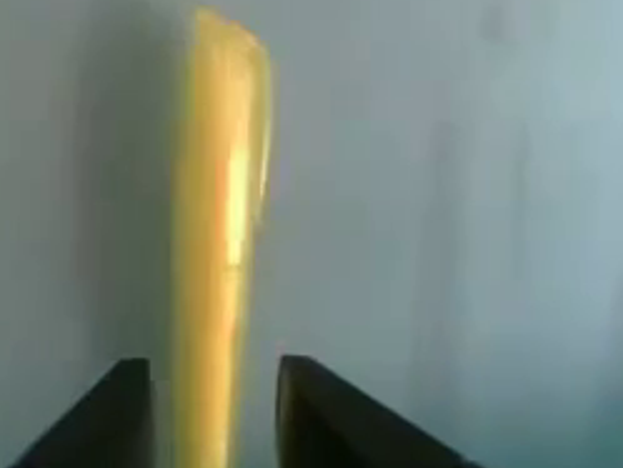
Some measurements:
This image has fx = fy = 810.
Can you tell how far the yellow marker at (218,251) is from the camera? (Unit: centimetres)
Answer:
13.1 cm
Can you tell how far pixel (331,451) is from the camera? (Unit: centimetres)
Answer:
8.4 cm
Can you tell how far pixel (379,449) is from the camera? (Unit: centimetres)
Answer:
8.0 cm
